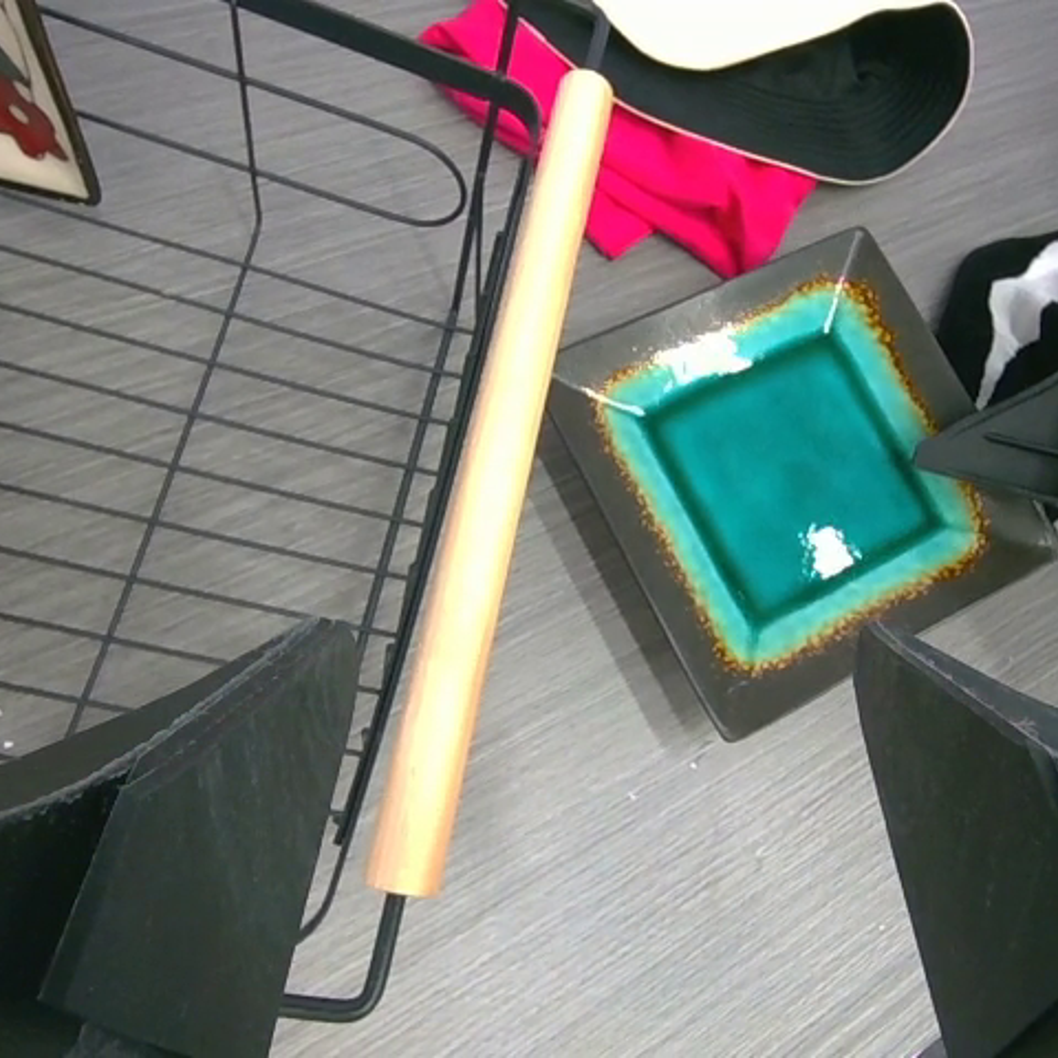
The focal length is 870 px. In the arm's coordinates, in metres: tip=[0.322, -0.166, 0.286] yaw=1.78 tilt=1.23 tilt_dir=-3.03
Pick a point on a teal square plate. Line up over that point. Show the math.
Teal square plate: at (741, 428)
Where the gripper would land: (457, 767)
Gap right in the picture ≈ 0.132 m
Gap up in the picture ≈ 0.170 m
Picture right, in the arm's axes = (cos(yaw), sin(yaw)) = (cos(1.78), sin(1.78)) = (-0.208, 0.978)
Picture up, in the arm's axes = (-sin(yaw), cos(yaw)) = (-0.978, -0.208)
Move = gap right × picture right + gap up × picture up = 0.132 × (-0.208, 0.978) + 0.170 × (-0.978, -0.208) = (-0.194, 0.094) m
New position = tip + move = (0.322, -0.166) + (-0.194, 0.094) = (0.128, -0.072) m
Length of the move = √((-0.194)² + 0.094²) = 0.216 m
Lined up before the move (within 0.02 m)? 0.216 ≥ 0.02, so no
